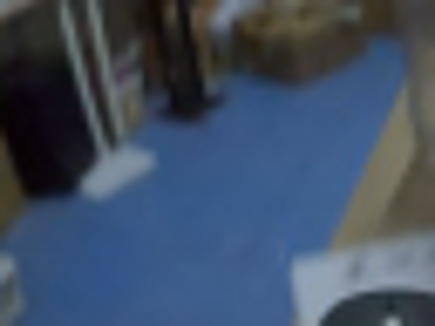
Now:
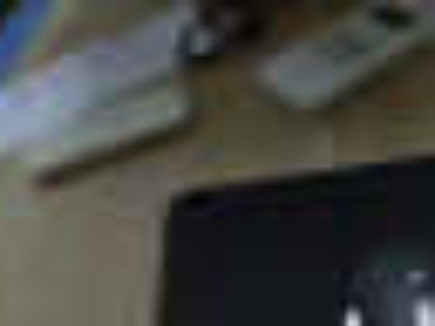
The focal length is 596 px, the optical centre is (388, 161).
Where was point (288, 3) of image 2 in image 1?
out of view
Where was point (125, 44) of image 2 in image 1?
out of view
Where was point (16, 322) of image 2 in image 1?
out of view
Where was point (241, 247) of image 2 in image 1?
out of view
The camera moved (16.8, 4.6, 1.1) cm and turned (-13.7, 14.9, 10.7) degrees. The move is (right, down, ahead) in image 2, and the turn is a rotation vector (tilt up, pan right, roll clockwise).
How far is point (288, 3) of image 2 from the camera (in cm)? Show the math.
Same point in image 1: out of view, so can't triangulate
Estimated depth ~ 47.2 cm
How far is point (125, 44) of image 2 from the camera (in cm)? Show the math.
Same point in image 1: out of view, so can't triangulate
Estimated depth ~ 45.3 cm
